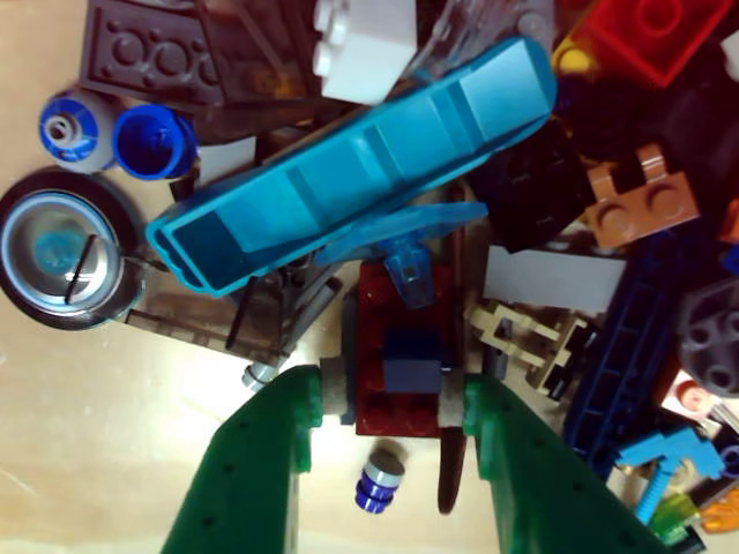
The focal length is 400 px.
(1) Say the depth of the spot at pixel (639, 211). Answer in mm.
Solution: 61 millimeters
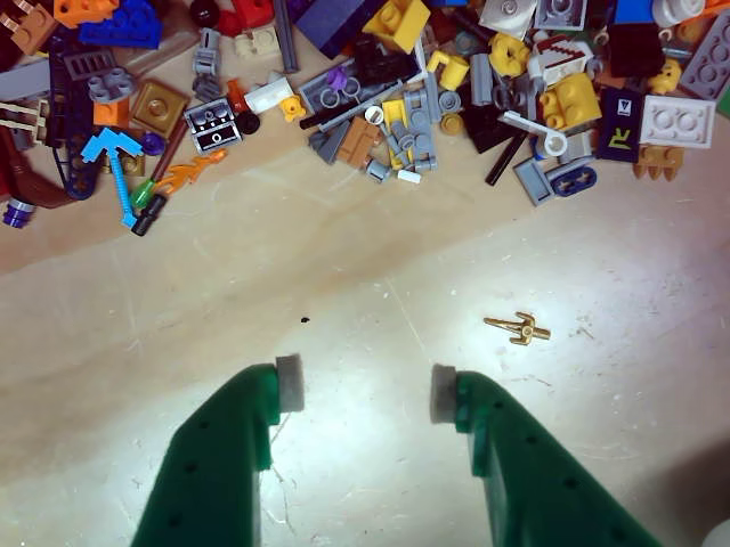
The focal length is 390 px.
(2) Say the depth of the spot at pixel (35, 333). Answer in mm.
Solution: 161 millimeters
